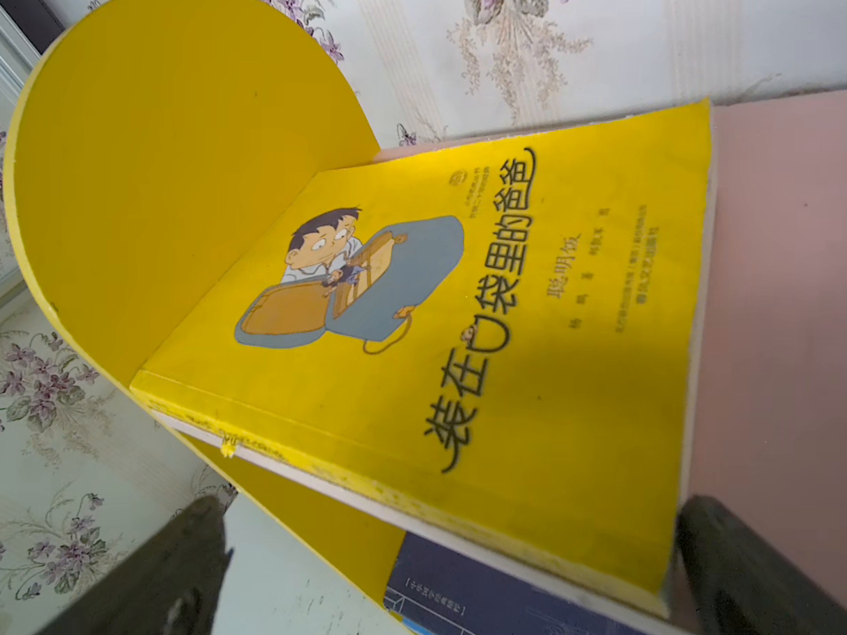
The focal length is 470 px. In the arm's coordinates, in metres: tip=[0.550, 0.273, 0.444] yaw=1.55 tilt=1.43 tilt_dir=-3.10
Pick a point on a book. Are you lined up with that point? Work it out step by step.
Book: pixel (441, 348)
Spot straight below the gripper: (481, 571)
Offset right in the picture ≈ -0.005 m
Offset up in the picture ≈ 0.056 m
Picture right, in the arm's axes = (cos(yaw), sin(yaw)) = (cos(1.55), sin(1.55)) = (0.021, 1.000)
Picture up, in the arm's axes = (-sin(yaw), cos(yaw)) = (-1.000, 0.021)
Move = offset right * picture right + offset up * picture up = -0.005 * (0.021, 1.000) + 0.056 * (-1.000, 0.021) = (-0.056, -0.004) m
Target = tip + move = (0.550, 0.273) + (-0.056, -0.004) = (0.494, 0.269) m
Distance to move = sqrt((-0.056)^2 + (-0.004)^2) = 0.056 m
Lined up (within 0.02 m)? 0.056 >= 0.02, so no
